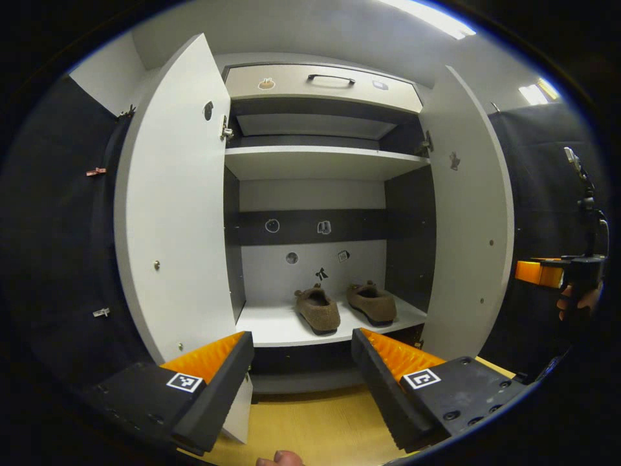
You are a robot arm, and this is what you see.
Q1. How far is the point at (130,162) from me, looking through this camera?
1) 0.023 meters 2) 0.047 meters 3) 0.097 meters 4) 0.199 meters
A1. 3

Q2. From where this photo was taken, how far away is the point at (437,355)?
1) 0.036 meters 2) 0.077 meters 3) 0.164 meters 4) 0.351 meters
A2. 4

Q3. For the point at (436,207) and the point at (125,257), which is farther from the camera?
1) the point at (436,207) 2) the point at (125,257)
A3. 1

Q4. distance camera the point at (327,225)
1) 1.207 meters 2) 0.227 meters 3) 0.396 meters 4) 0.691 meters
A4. 4

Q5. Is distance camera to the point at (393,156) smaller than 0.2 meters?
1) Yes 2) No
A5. 2

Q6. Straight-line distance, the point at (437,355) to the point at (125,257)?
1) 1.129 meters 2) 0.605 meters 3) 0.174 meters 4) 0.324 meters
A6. 2

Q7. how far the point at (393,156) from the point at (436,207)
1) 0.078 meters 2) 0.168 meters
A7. 2

